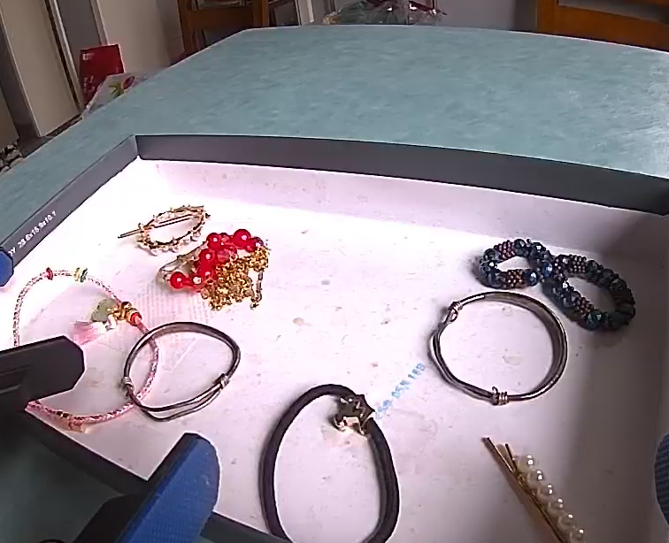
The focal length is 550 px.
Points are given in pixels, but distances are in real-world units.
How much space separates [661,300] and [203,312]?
0.613 ft

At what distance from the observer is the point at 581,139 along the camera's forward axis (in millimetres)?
297

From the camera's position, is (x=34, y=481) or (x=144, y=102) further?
(x=144, y=102)

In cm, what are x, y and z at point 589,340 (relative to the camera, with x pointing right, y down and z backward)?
(9.0, 2.5, -17.7)

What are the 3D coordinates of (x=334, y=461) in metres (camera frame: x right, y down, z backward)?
(-0.001, 0.058, -0.161)

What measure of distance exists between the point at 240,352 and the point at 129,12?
245.3 cm

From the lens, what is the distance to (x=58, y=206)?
267 millimetres

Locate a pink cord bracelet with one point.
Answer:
(36, 296)

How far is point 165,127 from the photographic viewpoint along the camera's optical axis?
16.74 inches

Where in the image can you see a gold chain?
[226, 261]

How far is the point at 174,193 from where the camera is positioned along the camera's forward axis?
1.035ft

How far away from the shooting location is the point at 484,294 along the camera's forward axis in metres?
0.202

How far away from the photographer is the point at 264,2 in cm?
143.8

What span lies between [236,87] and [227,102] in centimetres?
3.5

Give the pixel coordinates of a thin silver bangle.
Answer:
(501, 393)

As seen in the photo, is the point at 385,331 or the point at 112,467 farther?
the point at 385,331

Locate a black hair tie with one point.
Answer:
(280, 464)

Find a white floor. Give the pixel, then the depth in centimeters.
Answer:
[596, 425], 15.0 centimeters

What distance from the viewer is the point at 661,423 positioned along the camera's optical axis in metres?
0.140

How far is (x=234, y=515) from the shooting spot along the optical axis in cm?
15.3

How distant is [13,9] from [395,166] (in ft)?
11.175

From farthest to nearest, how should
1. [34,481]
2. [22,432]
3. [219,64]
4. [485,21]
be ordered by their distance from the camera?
[485,21] > [219,64] > [22,432] > [34,481]

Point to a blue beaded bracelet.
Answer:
(558,274)
